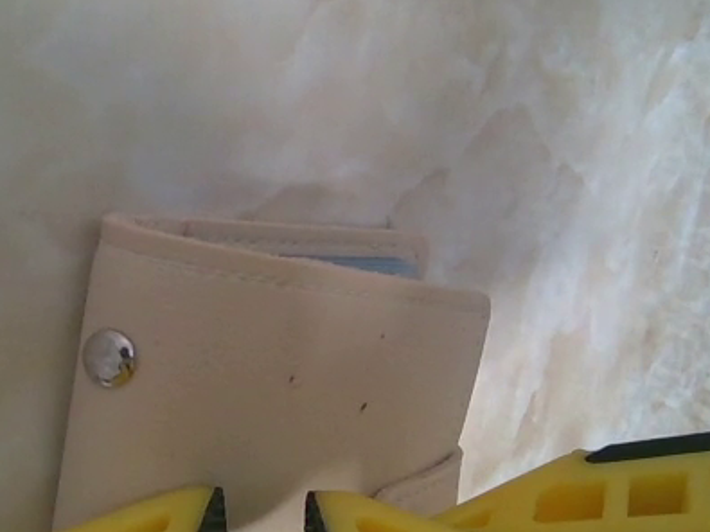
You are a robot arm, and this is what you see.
Which is closest to the camera between point [423, 83] and the card holder near [270, 367]?

The card holder near [270, 367]

Which is closest to the camera between the metal snap near [110, 356] and point [583, 130]?

The metal snap near [110, 356]

Which is closest to the camera between point [324, 209] and point [599, 396]?

Point [324, 209]

Which is closest to the camera between point [673, 160] and point [164, 477]?

Point [164, 477]

I'd like the distance from the camera to point [394, 518]. Answer in inches.

Approximately 3.2 in

